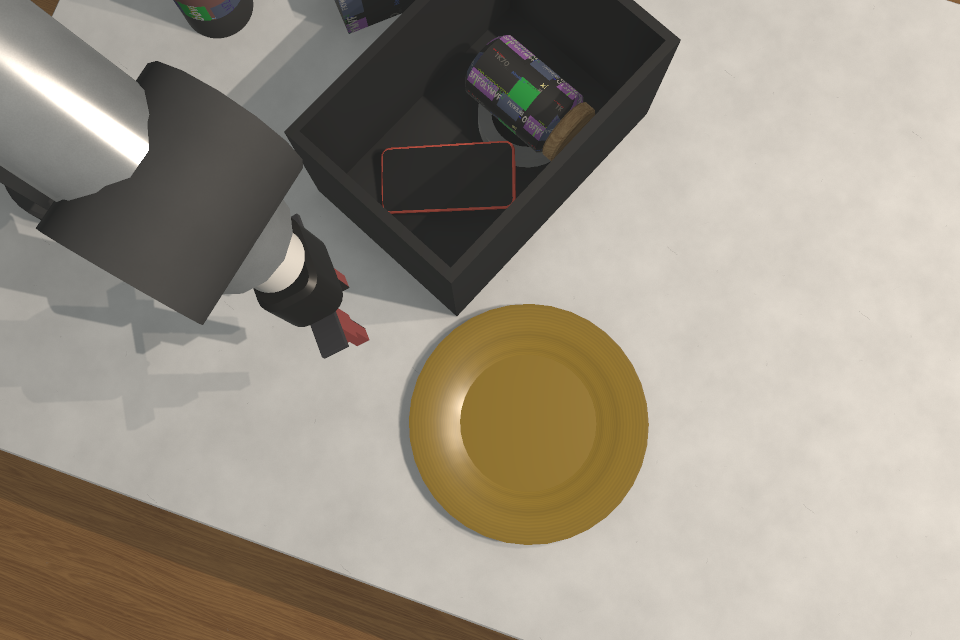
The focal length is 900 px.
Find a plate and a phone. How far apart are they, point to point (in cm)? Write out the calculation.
Plate: pixel (528, 424), depth ~ 91.3 cm
Phone: pixel (448, 177), depth ~ 92.8 cm
Difference across the image ~ 26.5 cm
Depth difference = 92.8 - 91.3 = 1.5 cm
Distance = sqrt(difference across the image**2 + depth difference**2) = sqrt(26.5**2 + 1.5**2) = 26.5 cm
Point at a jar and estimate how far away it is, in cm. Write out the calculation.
Pixel: (527, 96)
Opposite edges: (503, 122), (549, 69)
Size in pixels = sqrt((549 - 503)**2 + (122 - 69)**2) = 70 px
True size ~ 6.8 cm
Distance = focal length * true size / size in pixels = 900 * 6.8 / 70 = 87.4 cm
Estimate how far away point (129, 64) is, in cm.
98.2
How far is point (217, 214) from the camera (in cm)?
49.4
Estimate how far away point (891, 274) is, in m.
0.941
